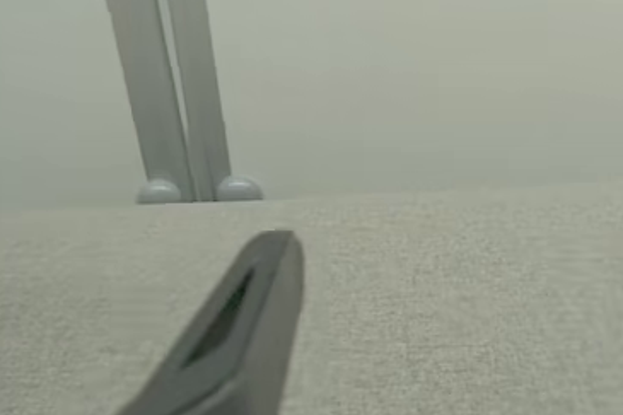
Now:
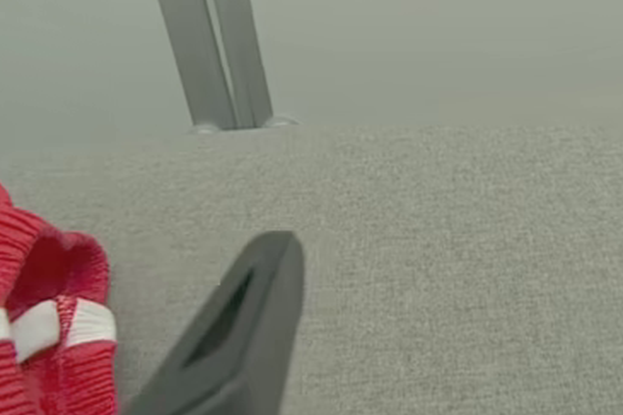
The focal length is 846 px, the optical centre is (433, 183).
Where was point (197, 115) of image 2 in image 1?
[157, 179]
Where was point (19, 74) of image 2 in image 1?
out of view
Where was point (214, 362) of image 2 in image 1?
on the gripper
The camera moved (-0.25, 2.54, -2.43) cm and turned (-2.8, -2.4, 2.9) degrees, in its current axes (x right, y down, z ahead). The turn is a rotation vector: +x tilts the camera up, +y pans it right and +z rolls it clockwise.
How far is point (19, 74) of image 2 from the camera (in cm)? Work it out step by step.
Same point in image 1: out of view, so can't triangulate
Estimated depth: about 75.3 cm
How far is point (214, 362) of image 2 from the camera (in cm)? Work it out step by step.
Same point in image 1: it moves with the camera, so can't triangulate
Estimated depth: about 8.6 cm
